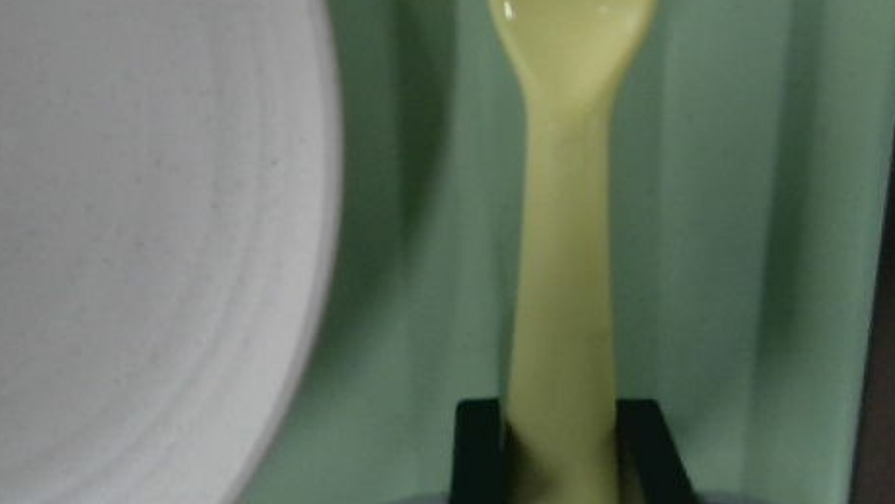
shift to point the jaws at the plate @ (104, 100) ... 0.079 m left, 0.064 m up.
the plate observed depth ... 0.156 m.
